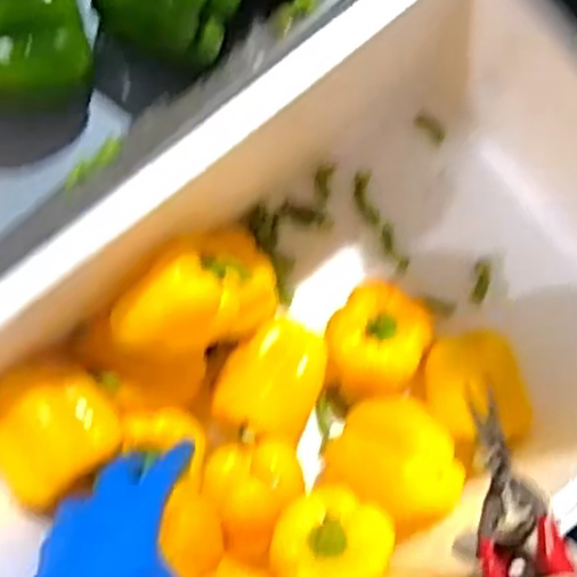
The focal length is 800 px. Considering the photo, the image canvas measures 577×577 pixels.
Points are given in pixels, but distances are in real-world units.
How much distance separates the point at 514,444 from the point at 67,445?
360 mm

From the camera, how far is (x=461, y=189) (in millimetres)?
729

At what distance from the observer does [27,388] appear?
608mm

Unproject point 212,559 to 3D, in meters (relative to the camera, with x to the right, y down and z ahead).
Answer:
(-0.056, 0.205, 0.614)

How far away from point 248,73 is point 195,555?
0.349 meters

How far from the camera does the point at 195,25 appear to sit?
1.724ft

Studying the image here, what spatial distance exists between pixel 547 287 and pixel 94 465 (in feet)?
1.363

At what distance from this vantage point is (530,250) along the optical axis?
712mm

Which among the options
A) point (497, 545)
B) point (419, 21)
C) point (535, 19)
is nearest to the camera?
point (497, 545)

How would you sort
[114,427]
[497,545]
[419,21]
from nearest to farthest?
[497,545], [114,427], [419,21]

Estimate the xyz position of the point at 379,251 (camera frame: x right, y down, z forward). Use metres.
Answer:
(0.084, -0.034, 0.727)

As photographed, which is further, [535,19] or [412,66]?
[412,66]

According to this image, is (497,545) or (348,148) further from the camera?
(348,148)

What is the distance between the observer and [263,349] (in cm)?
67.8

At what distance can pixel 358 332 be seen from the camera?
2.188 feet

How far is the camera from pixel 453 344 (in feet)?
2.155

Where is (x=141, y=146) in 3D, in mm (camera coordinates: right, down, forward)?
(-101, -100, 571)

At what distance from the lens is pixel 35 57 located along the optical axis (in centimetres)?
52.1

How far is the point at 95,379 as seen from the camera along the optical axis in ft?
2.085

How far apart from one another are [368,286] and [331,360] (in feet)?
0.232

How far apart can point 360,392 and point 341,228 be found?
0.156m

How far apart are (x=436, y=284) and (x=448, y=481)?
0.189 metres
